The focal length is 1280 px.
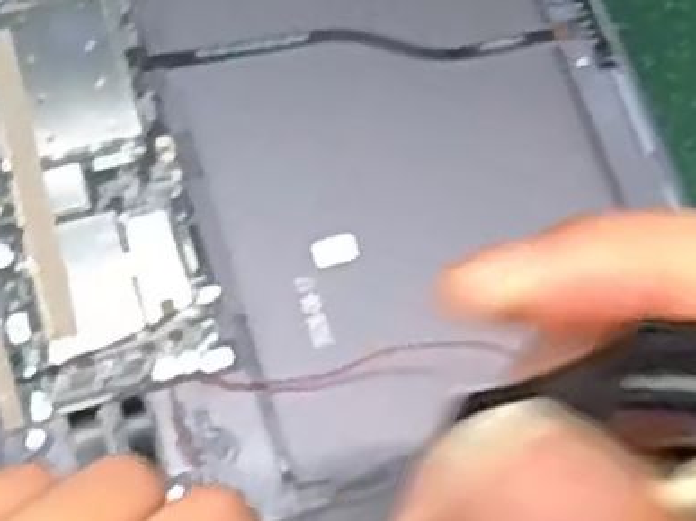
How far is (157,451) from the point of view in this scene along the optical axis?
0.271 meters

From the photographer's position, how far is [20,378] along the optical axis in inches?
10.60

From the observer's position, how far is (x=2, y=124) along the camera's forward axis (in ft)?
0.933

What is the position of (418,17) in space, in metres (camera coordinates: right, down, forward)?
(0.017, -0.060, 0.312)

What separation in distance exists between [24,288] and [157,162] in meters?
0.041

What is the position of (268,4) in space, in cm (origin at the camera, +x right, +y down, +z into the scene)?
(-1.9, -6.2, 30.6)

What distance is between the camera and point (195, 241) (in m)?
0.284

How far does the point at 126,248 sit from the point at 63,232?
0.014 metres

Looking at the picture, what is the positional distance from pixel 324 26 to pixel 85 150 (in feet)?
0.219

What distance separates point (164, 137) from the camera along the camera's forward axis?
11.41 inches

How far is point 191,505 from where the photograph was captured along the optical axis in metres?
0.220

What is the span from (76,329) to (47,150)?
41 mm

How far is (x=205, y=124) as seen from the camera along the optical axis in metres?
0.293

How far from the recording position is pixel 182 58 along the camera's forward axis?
29.7 centimetres

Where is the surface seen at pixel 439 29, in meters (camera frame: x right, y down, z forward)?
(0.022, -0.056, 0.312)

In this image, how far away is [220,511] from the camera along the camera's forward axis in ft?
0.722

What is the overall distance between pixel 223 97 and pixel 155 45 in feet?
0.067
